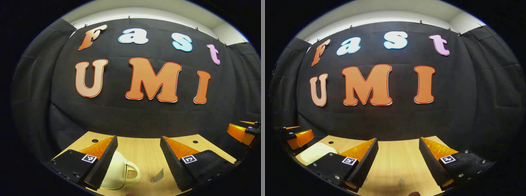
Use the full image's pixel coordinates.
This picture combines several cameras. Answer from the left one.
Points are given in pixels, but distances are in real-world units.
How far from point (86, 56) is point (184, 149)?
76.0 centimetres

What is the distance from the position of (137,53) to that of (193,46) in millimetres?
453

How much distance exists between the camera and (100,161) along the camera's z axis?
0.060 metres

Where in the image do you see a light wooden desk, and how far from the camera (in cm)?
[140,152], 49.3 cm

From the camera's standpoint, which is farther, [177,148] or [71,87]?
[71,87]

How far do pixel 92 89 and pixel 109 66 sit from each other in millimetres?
217

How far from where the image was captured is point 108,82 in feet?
1.861

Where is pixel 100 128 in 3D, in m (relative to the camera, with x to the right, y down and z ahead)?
(-0.273, 0.310, 0.697)

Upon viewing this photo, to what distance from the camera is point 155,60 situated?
1.629 ft

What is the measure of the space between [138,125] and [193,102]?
46.9 centimetres

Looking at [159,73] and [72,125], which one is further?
[72,125]

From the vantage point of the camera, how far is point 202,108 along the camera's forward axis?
0.500 meters

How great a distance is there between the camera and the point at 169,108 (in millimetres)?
568

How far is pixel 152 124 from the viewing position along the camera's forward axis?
628 millimetres

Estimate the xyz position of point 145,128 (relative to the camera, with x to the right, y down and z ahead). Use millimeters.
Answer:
(114, 280, 647)

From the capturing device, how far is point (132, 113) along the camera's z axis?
2.042ft

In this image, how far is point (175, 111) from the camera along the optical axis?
1.835 ft
